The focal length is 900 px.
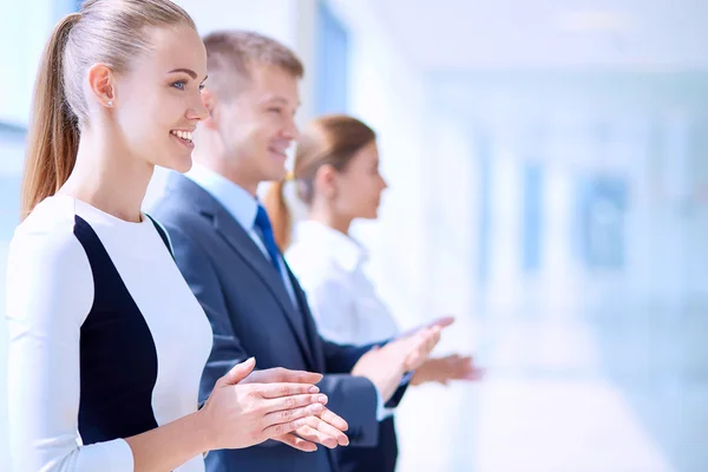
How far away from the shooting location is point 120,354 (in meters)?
1.18

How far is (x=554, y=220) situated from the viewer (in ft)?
52.4

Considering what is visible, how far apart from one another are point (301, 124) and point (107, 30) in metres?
2.85

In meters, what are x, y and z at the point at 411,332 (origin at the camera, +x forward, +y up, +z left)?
(2.25, -0.24, -0.14)

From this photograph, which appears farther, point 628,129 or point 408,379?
point 628,129

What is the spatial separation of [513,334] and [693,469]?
7.24 m

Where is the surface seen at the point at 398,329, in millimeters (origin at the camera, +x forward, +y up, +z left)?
(2768, -289, -136)

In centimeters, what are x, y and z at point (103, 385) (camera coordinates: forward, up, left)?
(118, -20, 33)

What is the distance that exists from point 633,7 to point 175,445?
859cm

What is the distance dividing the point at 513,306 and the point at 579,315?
1.20m

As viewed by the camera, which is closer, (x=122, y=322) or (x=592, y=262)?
(x=122, y=322)

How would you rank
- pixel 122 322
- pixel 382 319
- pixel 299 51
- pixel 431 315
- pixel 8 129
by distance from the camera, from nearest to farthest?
pixel 122 322
pixel 8 129
pixel 382 319
pixel 299 51
pixel 431 315

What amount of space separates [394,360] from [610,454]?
370cm

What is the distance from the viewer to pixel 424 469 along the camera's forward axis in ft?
16.1

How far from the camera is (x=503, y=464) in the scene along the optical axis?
5.06 meters

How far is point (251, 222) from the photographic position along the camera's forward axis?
1.95 m

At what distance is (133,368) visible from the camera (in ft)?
3.91

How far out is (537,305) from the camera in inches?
619

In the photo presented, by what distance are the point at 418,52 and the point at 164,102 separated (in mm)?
10893

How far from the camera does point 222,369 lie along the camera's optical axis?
1.62 m

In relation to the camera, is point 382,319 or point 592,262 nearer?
point 382,319

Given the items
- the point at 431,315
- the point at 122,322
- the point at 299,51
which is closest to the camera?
the point at 122,322

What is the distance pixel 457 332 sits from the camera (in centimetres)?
1147
